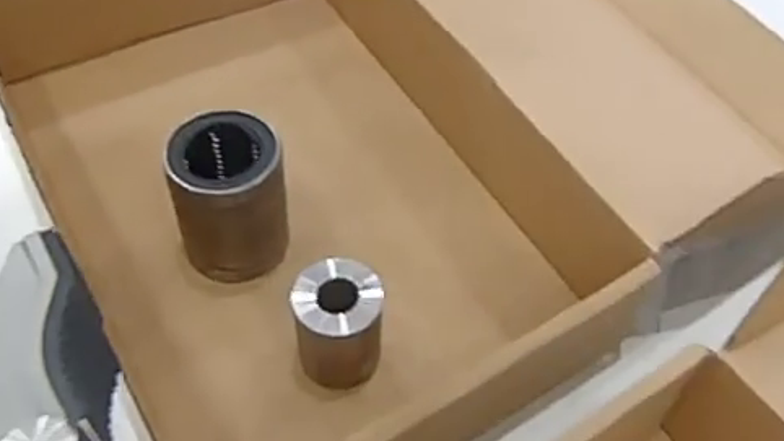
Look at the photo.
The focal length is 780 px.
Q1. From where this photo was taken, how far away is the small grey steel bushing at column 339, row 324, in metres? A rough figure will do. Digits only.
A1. 0.32

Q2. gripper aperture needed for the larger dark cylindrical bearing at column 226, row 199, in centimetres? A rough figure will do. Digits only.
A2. 5

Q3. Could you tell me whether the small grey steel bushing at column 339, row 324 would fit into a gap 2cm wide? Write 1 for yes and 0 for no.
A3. 0

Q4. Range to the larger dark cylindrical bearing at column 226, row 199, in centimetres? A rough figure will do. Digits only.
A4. 33

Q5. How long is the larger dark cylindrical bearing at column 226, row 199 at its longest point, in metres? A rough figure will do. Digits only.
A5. 0.08

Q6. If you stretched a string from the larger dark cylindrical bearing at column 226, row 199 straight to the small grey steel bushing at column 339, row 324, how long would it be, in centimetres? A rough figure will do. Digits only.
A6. 7

